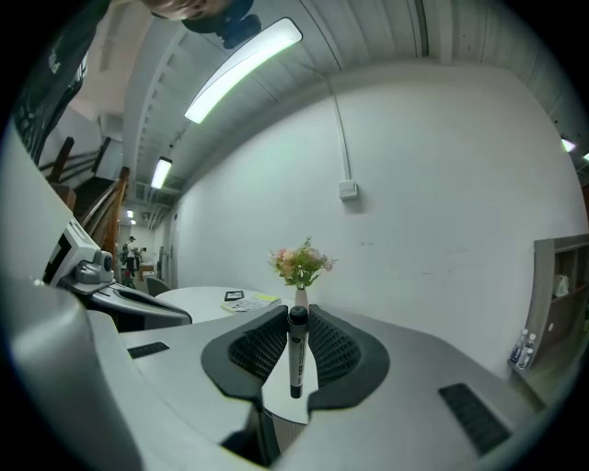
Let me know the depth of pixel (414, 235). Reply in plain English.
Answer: The estimated depth of pixel (414, 235) from the camera is 19.7 in.
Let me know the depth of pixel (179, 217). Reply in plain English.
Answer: The estimated depth of pixel (179, 217) from the camera is 96.8 in.
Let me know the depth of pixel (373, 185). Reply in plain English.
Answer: The estimated depth of pixel (373, 185) from the camera is 24.3 in.
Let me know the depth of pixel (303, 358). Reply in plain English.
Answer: The estimated depth of pixel (303, 358) from the camera is 4.1 in.
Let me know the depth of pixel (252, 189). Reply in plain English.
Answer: The estimated depth of pixel (252, 189) from the camera is 43.9 in.
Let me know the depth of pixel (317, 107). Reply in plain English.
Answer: The estimated depth of pixel (317, 107) from the camera is 33.8 in.
